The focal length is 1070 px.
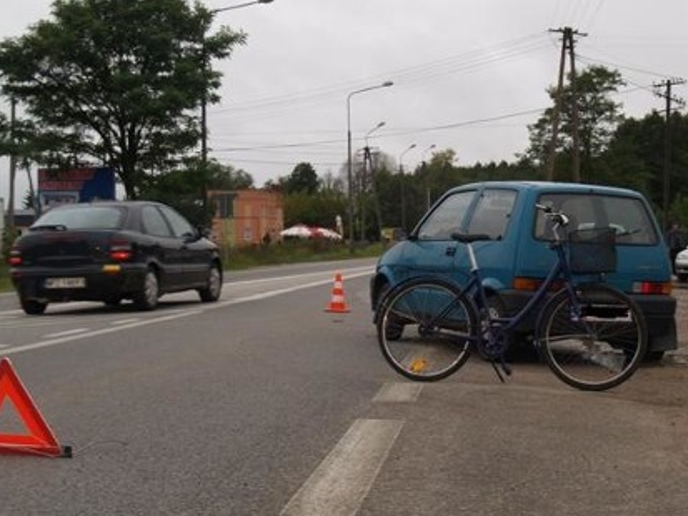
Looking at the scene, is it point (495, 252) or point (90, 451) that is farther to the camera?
point (495, 252)

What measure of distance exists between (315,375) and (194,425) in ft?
7.72

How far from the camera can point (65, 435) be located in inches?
250

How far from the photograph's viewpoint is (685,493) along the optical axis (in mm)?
5074

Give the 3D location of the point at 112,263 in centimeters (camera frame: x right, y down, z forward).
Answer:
(-316, 8, 1485)

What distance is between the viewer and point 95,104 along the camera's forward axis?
113 feet

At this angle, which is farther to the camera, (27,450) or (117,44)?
(117,44)

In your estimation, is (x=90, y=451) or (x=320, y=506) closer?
(x=320, y=506)

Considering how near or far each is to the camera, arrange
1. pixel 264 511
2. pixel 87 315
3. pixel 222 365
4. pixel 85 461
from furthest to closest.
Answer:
pixel 87 315 → pixel 222 365 → pixel 85 461 → pixel 264 511

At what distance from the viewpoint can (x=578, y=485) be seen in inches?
206

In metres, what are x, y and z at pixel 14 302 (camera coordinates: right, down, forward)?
(-6.22, 0.83, 20.61)

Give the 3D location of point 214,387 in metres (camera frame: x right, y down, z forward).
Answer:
(-0.98, 0.98, 8.19)

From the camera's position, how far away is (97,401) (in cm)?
752

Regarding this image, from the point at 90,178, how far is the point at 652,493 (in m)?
30.6

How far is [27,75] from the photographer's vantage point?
34153 mm

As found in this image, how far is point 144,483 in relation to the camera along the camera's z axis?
521 cm

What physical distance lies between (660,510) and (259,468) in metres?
2.00

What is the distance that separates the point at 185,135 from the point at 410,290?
27.6m

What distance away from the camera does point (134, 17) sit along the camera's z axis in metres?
34.6

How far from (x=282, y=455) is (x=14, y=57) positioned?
30.5 meters

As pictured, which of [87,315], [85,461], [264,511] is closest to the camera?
[264,511]

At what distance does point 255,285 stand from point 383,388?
1731 cm

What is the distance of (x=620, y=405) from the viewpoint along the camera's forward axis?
7.64 metres
